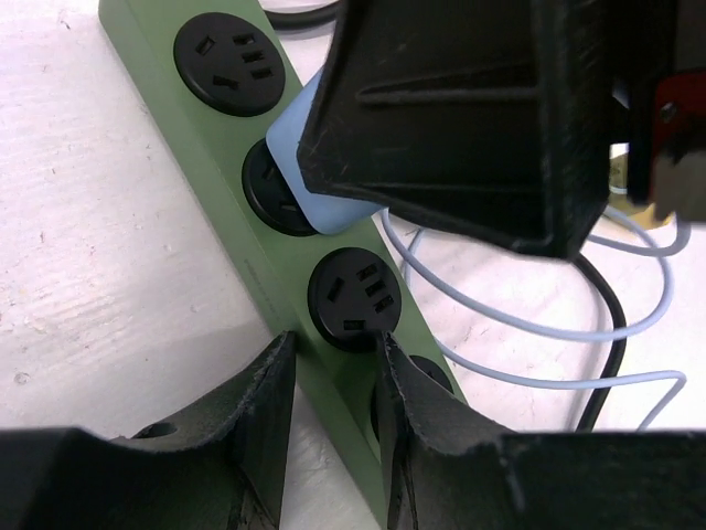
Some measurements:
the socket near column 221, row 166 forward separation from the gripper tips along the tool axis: 3.4 centimeters
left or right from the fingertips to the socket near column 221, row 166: Left
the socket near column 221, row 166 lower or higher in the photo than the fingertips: Higher
